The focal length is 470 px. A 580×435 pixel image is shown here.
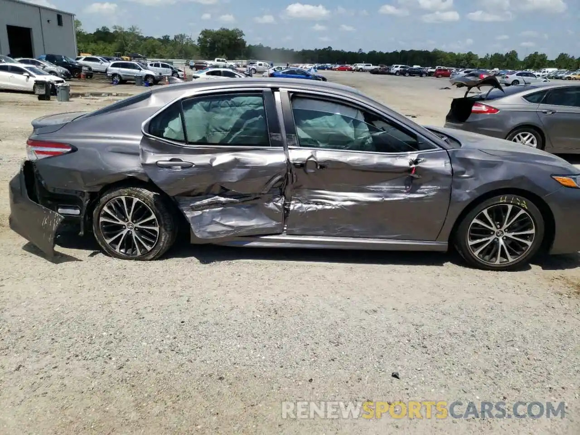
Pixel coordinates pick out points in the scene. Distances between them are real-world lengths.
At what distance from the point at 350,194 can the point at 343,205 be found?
0.39 ft

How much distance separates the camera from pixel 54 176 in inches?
170

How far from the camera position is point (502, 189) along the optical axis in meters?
4.19

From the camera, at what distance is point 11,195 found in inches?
176

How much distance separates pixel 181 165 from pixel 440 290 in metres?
2.47

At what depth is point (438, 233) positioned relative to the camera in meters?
4.23

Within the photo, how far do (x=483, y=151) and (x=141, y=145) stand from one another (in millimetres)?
3093

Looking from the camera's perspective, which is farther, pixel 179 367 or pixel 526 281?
pixel 526 281

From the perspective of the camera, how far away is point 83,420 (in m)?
2.54

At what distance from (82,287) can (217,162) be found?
1537 millimetres

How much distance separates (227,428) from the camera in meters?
2.50

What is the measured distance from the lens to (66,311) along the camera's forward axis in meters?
3.56

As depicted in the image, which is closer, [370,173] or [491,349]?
[491,349]

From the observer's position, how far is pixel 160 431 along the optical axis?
2465 mm

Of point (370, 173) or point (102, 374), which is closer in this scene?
point (102, 374)

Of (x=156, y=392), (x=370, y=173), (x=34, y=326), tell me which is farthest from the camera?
(x=370, y=173)

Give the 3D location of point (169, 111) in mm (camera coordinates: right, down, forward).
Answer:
(-1087, -952, 4258)

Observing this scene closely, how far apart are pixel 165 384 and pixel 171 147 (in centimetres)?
214

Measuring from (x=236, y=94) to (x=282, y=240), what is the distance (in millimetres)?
1382

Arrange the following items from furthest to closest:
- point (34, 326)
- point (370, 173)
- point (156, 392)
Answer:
point (370, 173) > point (34, 326) > point (156, 392)

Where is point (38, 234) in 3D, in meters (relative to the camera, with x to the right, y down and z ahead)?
(-2.30, 0.15, 4.32)

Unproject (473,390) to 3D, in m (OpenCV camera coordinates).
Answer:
(1.09, 1.03, 2.82)

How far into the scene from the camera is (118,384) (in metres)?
2.81
